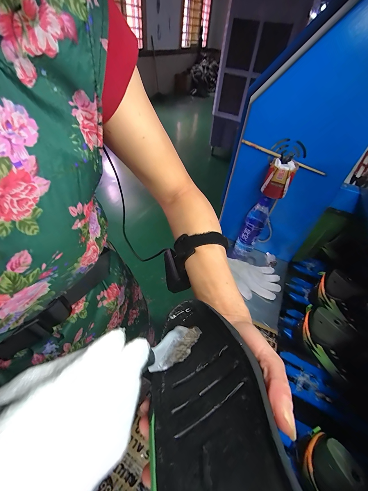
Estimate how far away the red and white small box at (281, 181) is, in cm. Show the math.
Opposite edges: (292, 159), (273, 199)
Real size ≈ 11.6 cm
Size in pixels = √((292 - 273)² + (199 - 159)²) = 44 px
Focal length ≈ 210 px
Distance from the camera = focal length × real size / size in pixels = 210 × 11.6 / 44 = 55.4 cm
